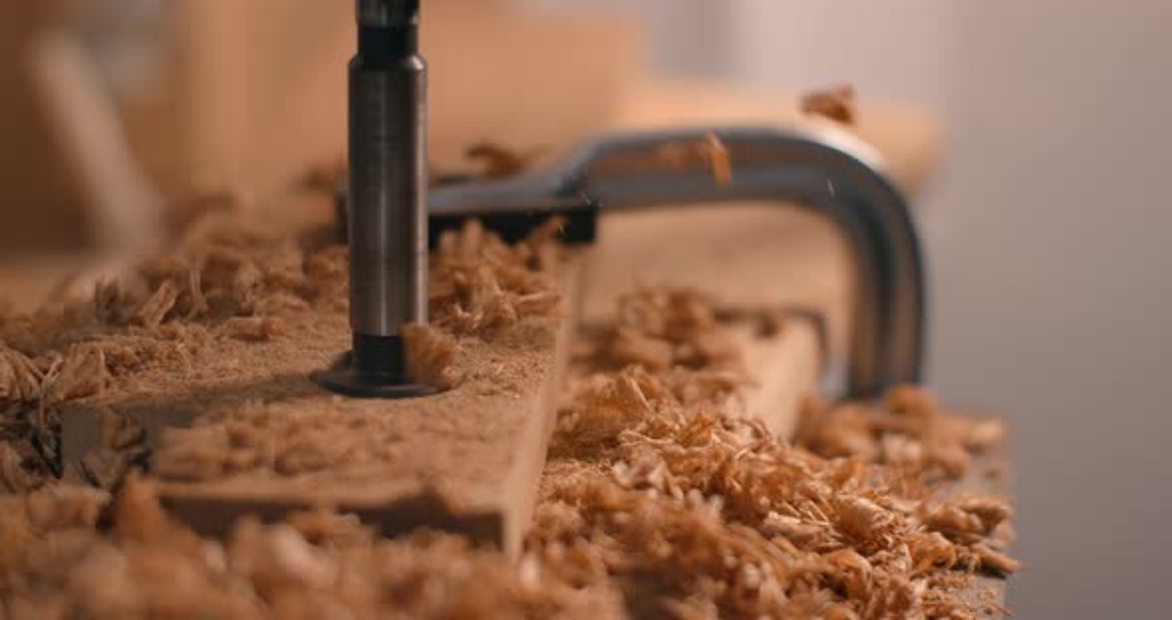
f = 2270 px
How far away does the wooden plank located at (360, 440) sit from the point where this was shot? (Unit: cm) 53.1
